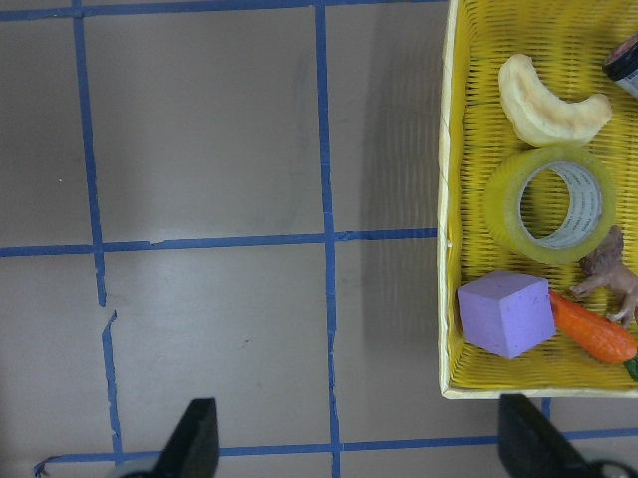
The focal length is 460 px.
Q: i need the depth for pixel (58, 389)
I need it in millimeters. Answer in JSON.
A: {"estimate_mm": 506}
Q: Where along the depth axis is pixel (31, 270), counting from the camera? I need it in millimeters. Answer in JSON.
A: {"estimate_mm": 491}
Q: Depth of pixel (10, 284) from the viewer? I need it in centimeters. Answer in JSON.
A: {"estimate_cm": 49.3}
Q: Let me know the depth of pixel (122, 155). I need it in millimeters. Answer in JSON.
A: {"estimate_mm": 477}
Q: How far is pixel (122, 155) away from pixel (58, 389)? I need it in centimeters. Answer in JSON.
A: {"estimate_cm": 26.7}
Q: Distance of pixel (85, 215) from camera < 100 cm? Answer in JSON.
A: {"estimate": true}
